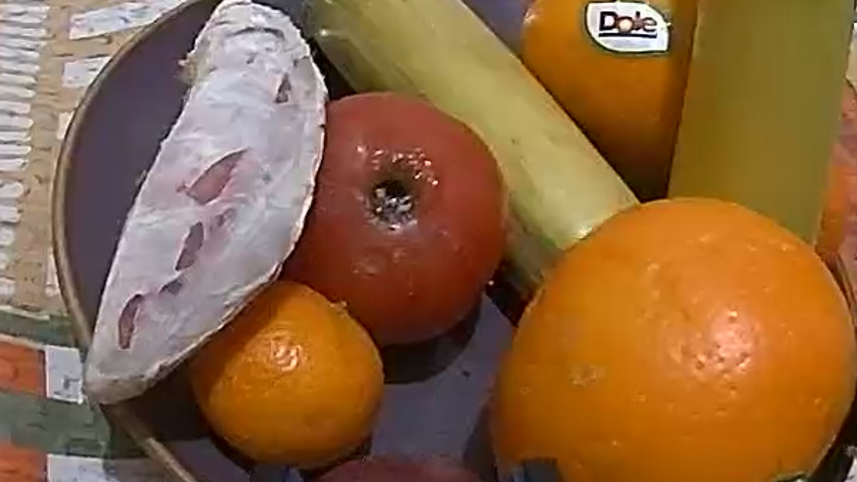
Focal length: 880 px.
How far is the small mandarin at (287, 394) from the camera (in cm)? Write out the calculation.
Actual span ≈ 3.0 cm
Opposite edges: (227, 448), (362, 328)
Span in pixels = √((362 - 227)² + (448 - 328)²) = 181 px
Distance = focal length · actual span / span in pixels = 880 · 3.0 / 181 = 14.6 cm
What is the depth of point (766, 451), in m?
0.12
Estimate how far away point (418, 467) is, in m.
0.12
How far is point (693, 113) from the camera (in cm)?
17.4
